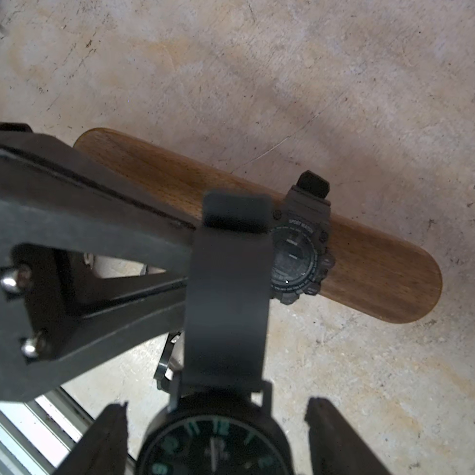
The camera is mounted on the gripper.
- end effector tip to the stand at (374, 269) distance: 0.151 m.
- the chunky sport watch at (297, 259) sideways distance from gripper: 0.048 m right.
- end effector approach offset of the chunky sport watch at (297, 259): 0.106 m.
